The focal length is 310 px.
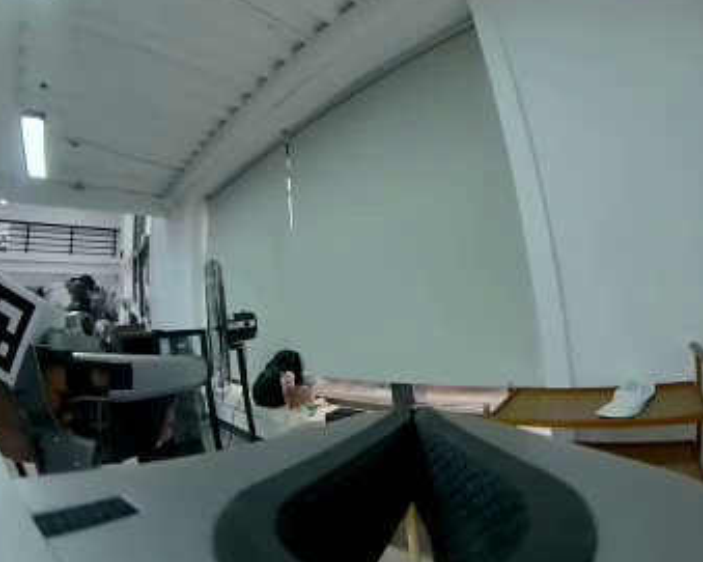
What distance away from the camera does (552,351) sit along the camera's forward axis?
1000 millimetres

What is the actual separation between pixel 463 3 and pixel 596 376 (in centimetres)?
187.7

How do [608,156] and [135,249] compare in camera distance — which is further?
[135,249]

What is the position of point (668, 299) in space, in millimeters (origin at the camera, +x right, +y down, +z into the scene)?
(1021, 79, 702)

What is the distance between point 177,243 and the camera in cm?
385.5

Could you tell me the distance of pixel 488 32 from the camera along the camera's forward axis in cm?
109.3

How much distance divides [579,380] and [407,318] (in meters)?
0.893

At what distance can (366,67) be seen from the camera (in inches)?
68.93

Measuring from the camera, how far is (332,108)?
204.0 centimetres

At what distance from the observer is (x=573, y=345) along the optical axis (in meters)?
0.944

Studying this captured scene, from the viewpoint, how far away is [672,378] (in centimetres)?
68.9

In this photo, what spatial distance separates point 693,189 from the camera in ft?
2.015

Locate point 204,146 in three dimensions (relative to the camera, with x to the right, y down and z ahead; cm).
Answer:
(-153.9, -133.5, 300.1)

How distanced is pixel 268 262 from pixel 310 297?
617 mm

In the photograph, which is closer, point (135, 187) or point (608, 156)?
point (608, 156)

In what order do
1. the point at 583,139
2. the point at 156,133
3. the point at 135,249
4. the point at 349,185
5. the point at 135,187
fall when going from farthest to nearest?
the point at 135,249, the point at 135,187, the point at 156,133, the point at 349,185, the point at 583,139

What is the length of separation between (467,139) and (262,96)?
167.4 centimetres

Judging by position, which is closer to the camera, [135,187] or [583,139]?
[583,139]

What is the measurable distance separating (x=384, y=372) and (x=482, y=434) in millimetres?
1747

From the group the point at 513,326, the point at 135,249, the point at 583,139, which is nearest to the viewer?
the point at 583,139

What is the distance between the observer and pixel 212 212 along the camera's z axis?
11.580 ft

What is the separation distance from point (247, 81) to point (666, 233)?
2.777 m

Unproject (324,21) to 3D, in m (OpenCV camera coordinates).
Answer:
(-0.243, -1.628, 1.656)
